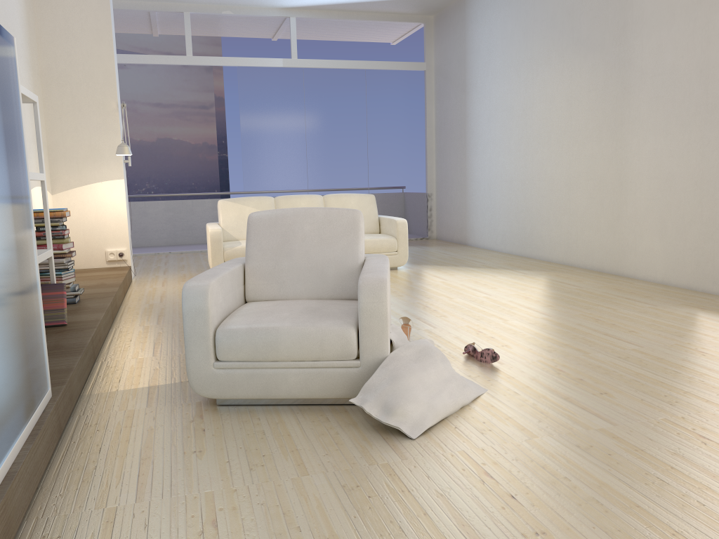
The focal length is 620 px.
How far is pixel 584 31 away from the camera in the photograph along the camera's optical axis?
21.0 feet

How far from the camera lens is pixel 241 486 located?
206 cm

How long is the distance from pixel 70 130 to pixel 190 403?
4.60 m

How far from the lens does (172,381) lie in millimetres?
3202

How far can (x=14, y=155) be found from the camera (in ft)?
7.21

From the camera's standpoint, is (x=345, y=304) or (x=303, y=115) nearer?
(x=345, y=304)

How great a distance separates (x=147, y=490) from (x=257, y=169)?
784cm

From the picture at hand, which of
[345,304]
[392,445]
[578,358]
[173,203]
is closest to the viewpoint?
[392,445]

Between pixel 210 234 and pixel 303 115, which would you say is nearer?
pixel 210 234

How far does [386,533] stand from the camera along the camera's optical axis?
5.80 feet

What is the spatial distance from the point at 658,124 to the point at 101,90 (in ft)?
17.7

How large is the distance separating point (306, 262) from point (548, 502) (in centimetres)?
177

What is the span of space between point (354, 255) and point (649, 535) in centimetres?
193

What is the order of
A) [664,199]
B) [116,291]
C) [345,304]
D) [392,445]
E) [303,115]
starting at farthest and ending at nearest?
[303,115] > [664,199] > [116,291] > [345,304] > [392,445]

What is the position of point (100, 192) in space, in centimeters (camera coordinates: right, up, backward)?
(-272, 81, -653)

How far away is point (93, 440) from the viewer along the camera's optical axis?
2478mm

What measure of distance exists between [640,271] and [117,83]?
18.4 feet

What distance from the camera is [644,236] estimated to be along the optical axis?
5.77 metres

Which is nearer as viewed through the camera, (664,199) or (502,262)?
(664,199)

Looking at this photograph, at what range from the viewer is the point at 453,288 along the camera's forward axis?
571 centimetres

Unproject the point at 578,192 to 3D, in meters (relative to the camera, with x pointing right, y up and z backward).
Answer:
(2.35, 0.82, -6.66)

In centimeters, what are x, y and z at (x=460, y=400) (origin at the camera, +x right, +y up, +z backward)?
(44, -57, -270)

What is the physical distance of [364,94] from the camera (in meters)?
9.84
